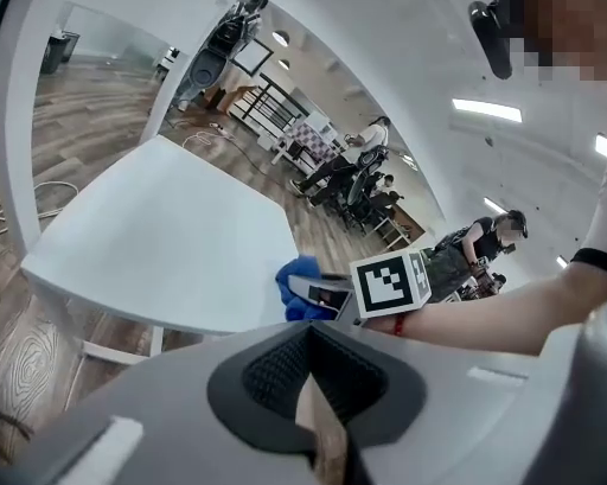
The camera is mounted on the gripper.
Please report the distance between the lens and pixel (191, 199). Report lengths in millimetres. 285 mm.
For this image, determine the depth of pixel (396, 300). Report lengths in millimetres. 172 mm.
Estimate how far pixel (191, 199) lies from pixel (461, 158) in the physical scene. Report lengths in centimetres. 582.1 cm.
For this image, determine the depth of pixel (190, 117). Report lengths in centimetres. 152.1 cm.
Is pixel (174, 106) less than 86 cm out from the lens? No.
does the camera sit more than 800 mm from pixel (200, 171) No.
